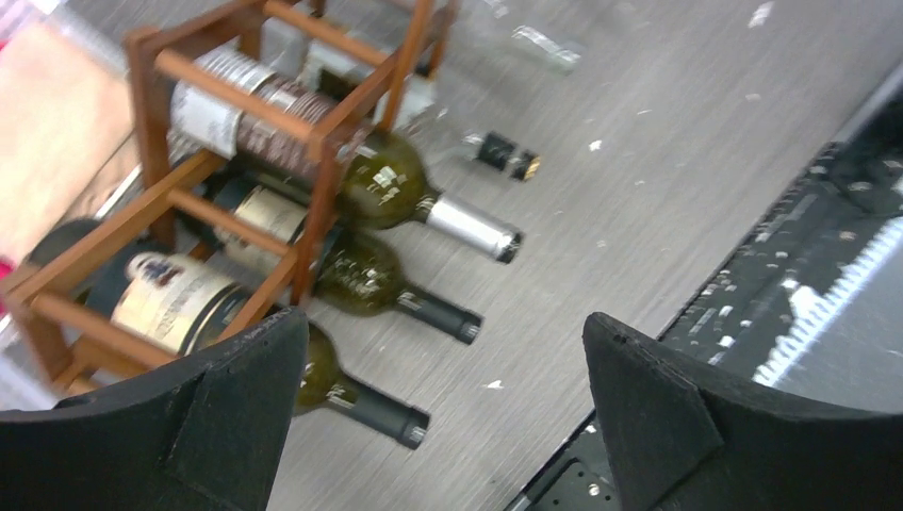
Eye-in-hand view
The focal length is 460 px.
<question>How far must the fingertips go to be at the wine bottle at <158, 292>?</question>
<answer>It's 0.248 metres.</answer>
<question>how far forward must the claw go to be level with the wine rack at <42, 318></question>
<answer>The wine rack at <42, 318>: 0.066 metres.</answer>
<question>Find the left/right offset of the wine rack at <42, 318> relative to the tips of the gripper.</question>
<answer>It comes to 0.243 metres left.</answer>
